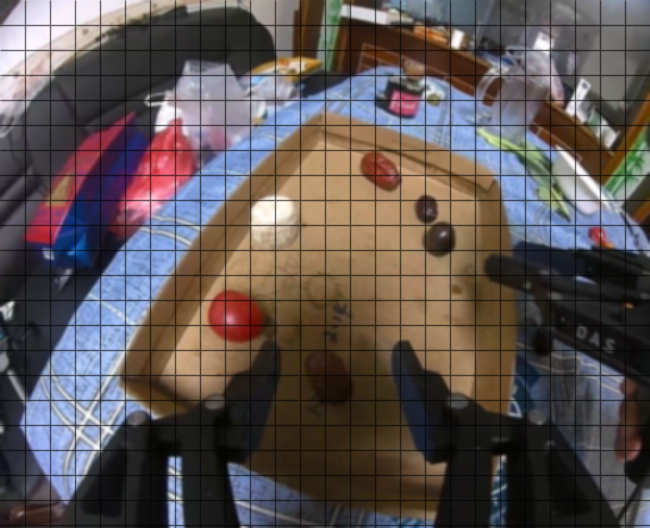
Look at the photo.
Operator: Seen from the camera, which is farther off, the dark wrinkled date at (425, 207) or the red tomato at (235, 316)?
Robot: the dark wrinkled date
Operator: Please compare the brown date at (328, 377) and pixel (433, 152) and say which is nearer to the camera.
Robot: the brown date at (328, 377)
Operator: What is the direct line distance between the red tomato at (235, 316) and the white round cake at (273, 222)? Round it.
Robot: 7 cm
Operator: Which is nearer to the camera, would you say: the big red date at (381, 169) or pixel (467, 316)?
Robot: pixel (467, 316)
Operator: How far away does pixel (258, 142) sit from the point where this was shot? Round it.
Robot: 27 cm
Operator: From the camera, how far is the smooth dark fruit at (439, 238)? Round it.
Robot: 20 cm
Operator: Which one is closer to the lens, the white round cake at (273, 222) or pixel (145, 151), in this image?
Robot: the white round cake at (273, 222)
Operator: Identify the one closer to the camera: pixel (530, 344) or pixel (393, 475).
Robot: pixel (393, 475)
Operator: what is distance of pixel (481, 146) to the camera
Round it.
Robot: 36 cm
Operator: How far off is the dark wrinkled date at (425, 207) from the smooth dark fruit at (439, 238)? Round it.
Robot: 4 cm
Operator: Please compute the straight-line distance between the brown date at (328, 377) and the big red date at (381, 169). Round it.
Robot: 19 cm
